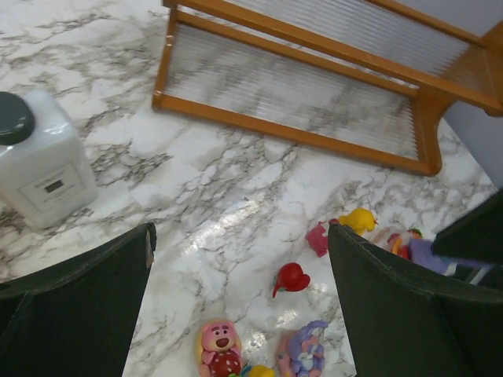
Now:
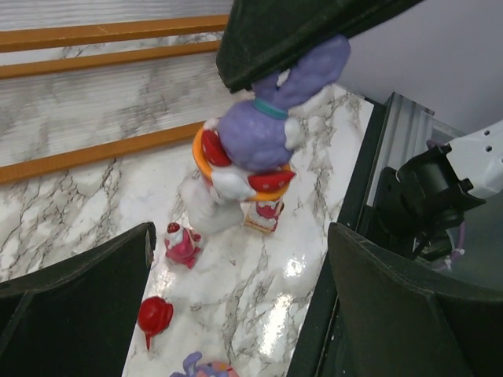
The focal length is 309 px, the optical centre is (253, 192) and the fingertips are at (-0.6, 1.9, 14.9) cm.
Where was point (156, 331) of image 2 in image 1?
[292, 289]
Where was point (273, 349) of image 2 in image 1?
[350, 353]
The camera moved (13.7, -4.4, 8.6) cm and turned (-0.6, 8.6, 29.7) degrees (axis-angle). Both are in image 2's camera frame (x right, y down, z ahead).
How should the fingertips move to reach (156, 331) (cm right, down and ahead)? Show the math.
Same point in image 1: (292, 289)
Lens distortion: small
Without the rotation = (292, 289) rotated by (0.6, -8.6, -29.7) degrees = (289, 264)
Parallax in x = 289 - 156 = 133 px
Pixels from centre = 289 - 253 = 36 px
Depth = (focal length * move right - pixels from centre * move ahead) / parallax = (309 * 13.7 - 36 * 8.6) / 133 = (4233.3 - 309.6) / 133 = 3923.7 / 133 = 29.5 cm
Right of the camera ~ -9.4 cm
Down from the camera ~ 13.5 cm
Offset = (right, down, depth) - fingertips = (-9.4, 13.5, 29.5) - (-0.6, 1.9, 14.9) = (-8.8, 11.6, 14.6) cm
If I closed now, would that point be between the fingertips? no
